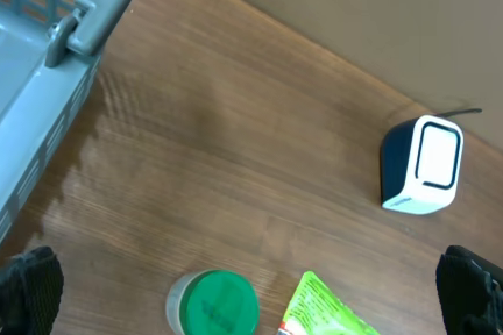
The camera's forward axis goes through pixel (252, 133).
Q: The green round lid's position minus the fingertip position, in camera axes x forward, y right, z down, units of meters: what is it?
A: 0.224, -0.025, 0.118
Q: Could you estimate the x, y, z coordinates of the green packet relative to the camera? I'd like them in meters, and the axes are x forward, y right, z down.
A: 0.414, 0.074, 0.206
